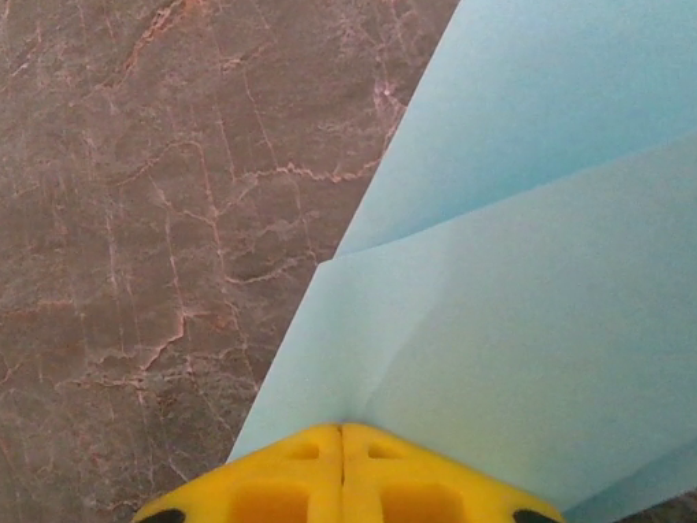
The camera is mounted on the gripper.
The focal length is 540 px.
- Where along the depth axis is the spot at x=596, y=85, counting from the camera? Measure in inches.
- 2.7 inches
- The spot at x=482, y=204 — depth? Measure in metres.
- 0.078 metres
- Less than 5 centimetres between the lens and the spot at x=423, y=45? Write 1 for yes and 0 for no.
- 0
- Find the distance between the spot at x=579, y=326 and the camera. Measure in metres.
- 0.070 metres
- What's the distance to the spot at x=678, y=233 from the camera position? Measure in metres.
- 0.064 metres
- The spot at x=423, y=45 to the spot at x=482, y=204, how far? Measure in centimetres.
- 2.8 centimetres
